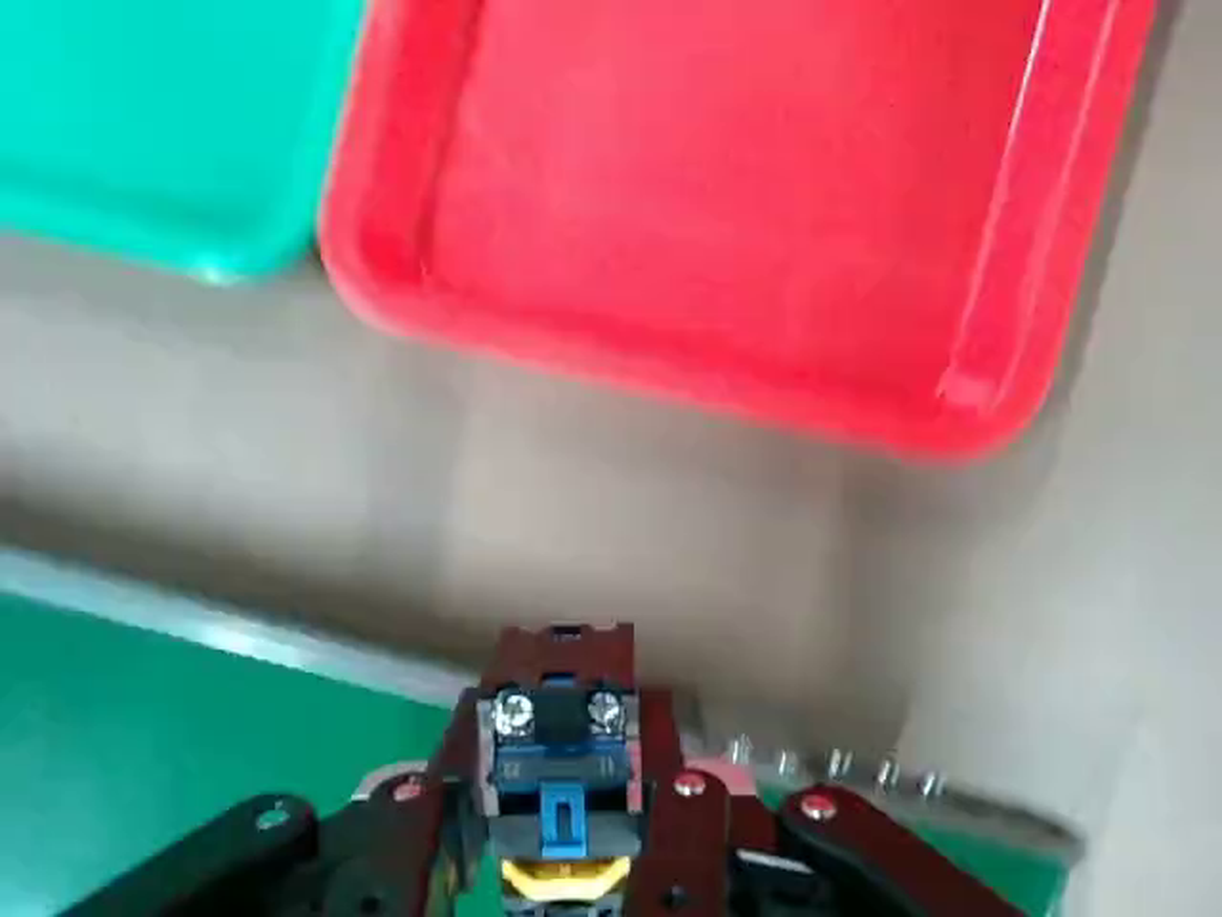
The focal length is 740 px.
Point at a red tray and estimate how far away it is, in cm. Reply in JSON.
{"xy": [808, 214], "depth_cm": 28.3}
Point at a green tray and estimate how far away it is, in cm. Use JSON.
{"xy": [167, 125], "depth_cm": 29.8}
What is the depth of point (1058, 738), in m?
0.28
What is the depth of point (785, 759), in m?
0.23
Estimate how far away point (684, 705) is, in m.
0.29
